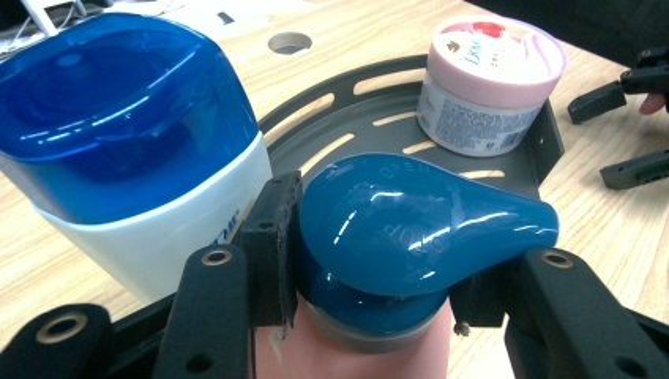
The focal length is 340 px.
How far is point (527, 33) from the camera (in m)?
0.264
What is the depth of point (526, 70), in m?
0.232
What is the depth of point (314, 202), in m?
0.082
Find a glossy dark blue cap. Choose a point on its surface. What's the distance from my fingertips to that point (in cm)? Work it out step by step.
Where the fingertips would meet: at (363, 212), depth ~ 11.4 cm
Glossy dark blue cap: at (128, 120), depth ~ 5.7 cm
Forward = object depth - fingertip depth = 5.7 - 11.4 = -5.7 cm
Right of the fingertips ~ -4.4 cm
Down from the fingertips ~ -1.9 cm
Straight-line distance = sqrt(forward**2 + right**2 + down**2) = sqrt((-5.7)**2 + (-4.4)**2 + (-1.9)**2) = 7.4 cm
